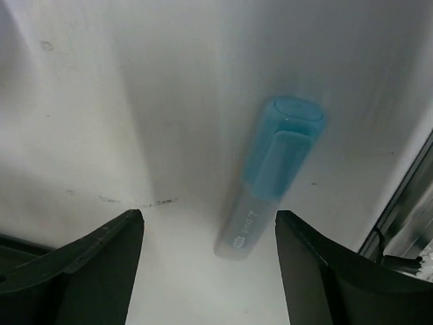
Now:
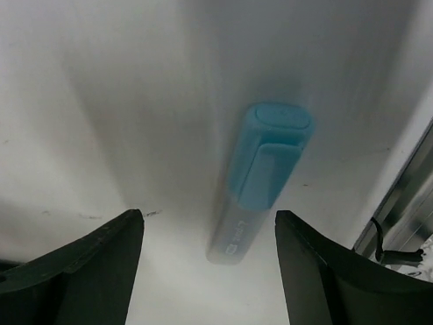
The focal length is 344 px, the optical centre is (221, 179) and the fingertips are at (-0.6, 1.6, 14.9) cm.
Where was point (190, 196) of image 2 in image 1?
[205, 185]
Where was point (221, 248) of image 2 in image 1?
[229, 240]
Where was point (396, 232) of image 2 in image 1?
[398, 242]
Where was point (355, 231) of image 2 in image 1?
[358, 238]
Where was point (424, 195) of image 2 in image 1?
[425, 205]
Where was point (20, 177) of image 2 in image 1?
[54, 153]
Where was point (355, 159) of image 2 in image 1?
[362, 162]
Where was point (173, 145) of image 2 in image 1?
[197, 131]
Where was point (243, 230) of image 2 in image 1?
[252, 222]
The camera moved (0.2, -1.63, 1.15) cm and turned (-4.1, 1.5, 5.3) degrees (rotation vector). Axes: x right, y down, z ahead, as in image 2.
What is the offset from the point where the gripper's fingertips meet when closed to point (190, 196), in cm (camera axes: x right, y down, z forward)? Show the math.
Match in image 1: (205, 185)
Lens distortion: small
With the camera's turn undone = (205, 185) rotated by (4.1, -1.5, -5.3) degrees = (195, 162)
Shift in y = 162 - 196 = -34 px
Pixels from centre = 162 - 179 = -17 px
Depth = (focal length · move down - pixels from centre · move ahead) / shift = (344 · (-1.63) - (-17) · 1.15) / (-34) = (-560.72 - (-19.55)) / (-34) = -541.17 / (-34) = 15.9 cm
Right of the camera = (x - centre x) · depth / focal length = (190 - 221) · 15.9 / 344 = -1.4 cm
Down from the camera = (y - centre y) · depth / focal length = (196 - 179) · 15.9 / 344 = 0.8 cm
Offset = (right, down, depth) - fingertips = (-1.4, 0.8, 15.9) - (-0.6, 1.6, 14.9) = (-0.8, -0.8, 1.0) cm
Between the fingers? maybe
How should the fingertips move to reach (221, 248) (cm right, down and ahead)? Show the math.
Match in image 1: (229, 240)
Lens distortion: small
With the camera's turn undone = (229, 240) rotated by (4.1, -1.5, -5.3) degrees = (224, 214)
Shift in y = 214 - 248 = -34 px
Pixels from centre = 214 - 179 = 35 px
Depth = (focal length · move down - pixels from centre · move ahead) / shift = (344 · (-1.63) - 35 · 1.15) / (-34) = (-560.72 - 40.25) / (-34) = -600.97 / (-34) = 17.7 cm
Right of the camera = (x - centre x) · depth / focal length = (221 - 221) · 17.7 / 344 = 0.0 cm
Down from the camera = (y - centre y) · depth / focal length = (248 - 179) · 17.7 / 344 = 3.6 cm
Offset = (right, down, depth) - fingertips = (0.0, 3.6, 17.7) - (-0.6, 1.6, 14.9) = (0.6, 2.0, 2.8) cm
Between the fingers? no
